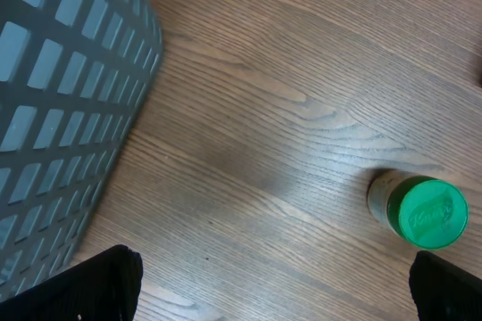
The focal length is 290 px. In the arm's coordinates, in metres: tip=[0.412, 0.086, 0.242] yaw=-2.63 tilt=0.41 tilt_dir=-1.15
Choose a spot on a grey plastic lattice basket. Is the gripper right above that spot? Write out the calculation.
Grey plastic lattice basket: at (73, 49)
Where the gripper would land: (263, 179)
Gap right in the picture ≈ -0.112 m
Gap up in the picture ≈ 0.094 m
Picture right, in the arm's axes = (cos(yaw), sin(yaw)) = (cos(-2.63), sin(-2.63)) = (-0.872, -0.490)
Picture up, in the arm's axes = (-sin(yaw), cos(yaw)) = (0.490, -0.872)
Move = gap right × picture right + gap up × picture up = -0.112 × (-0.872, -0.490) + 0.094 × (0.490, -0.872) = (0.144, -0.027) m
Goal = tip + move = (0.412, 0.086) + (0.144, -0.027) = (0.556, 0.059) m
Distance to move = √(0.144² + (-0.027)²) = 0.147 m
Lined up (within 0.02 m)? 0.147 ≥ 0.02, so no
